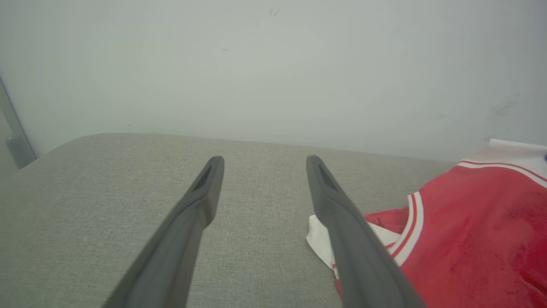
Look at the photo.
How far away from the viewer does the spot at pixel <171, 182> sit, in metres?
0.295 m or so.

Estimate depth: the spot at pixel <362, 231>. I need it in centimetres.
The camera is 6.3 cm from the spot at pixel <362, 231>.

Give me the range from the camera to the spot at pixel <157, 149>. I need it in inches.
Somewhere near 14.7 in.

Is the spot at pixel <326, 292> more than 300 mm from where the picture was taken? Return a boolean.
false

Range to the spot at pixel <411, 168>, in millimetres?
Roughly 415 mm from the viewpoint.

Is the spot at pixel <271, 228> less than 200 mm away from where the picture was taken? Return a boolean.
false

